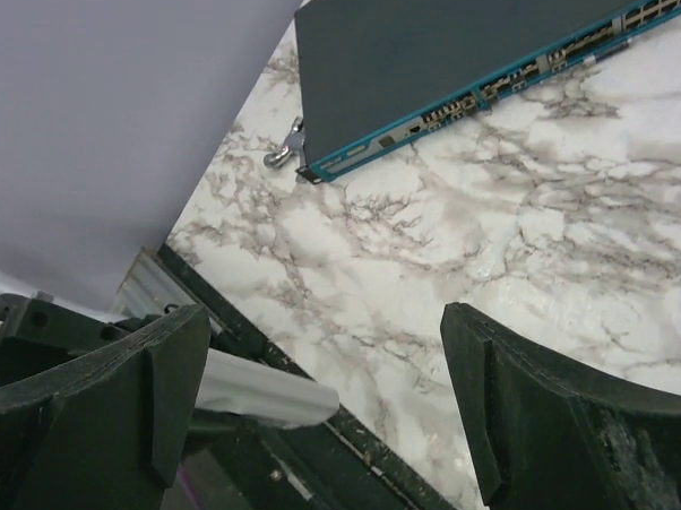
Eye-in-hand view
Prompt: Estimate how far from the lens the spot at pixel (26, 435) is. Use centimetres.
Response: About 6.3 centimetres.

Prompt: depth from camera for the spot at pixel (113, 86)
Use centimetres.
Response: About 64.6 centimetres.

Prompt: What distance separates the spot at pixel (475, 290) from the camera (centimetres)?
Response: About 42.7 centimetres.

Prompt: How far away does the spot at pixel (560, 421) sit from the point where this was shot (centimetres)?
Response: About 7.1 centimetres.

Prompt: Which one is closer up, the spot at pixel (501, 27) or the spot at pixel (279, 275)?
Response: The spot at pixel (501, 27).

Prompt: Quick one: depth of the spot at pixel (407, 385) (centimetres)?
Response: About 43.6 centimetres.

